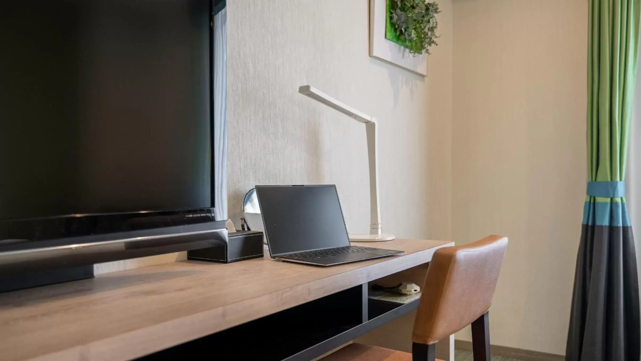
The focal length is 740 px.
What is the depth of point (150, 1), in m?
1.601
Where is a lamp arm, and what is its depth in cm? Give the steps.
Pixel: (373, 176)
Opposite edges: (372, 117), (375, 234)
Span in the image = √((375 - 372)² + (234 - 117)²) = 117 px
Physical span ≈ 37.7 cm
Depth = focal length · physical span / span in the image = 740 · 37.7 / 117 = 238.4 cm
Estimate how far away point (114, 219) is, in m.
1.501
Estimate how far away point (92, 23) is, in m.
1.492
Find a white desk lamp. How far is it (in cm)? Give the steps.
Pixel: (370, 156)
Opposite edges: (315, 88), (386, 239)
Span in the image = √((386 - 315)² + (239 - 88)²) = 167 px
Physical span ≈ 53.3 cm
Depth = focal length · physical span / span in the image = 740 · 53.3 / 167 = 236.2 cm
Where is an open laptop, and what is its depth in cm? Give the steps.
Pixel: (308, 226)
Opposite edges: (256, 193), (398, 253)
Span in the image = √((398 - 256)² + (253 - 193)²) = 154 px
Physical span ≈ 41.5 cm
Depth = focal length · physical span / span in the image = 740 · 41.5 / 154 = 199.4 cm
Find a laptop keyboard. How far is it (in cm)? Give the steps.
Pixel: (329, 252)
Opposite edges: (287, 256), (372, 248)
Span in the image = √((372 - 287)² + (256 - 248)²) = 85 px
Physical span ≈ 22.3 cm
Depth = focal length · physical span / span in the image = 740 · 22.3 / 85 = 194.1 cm
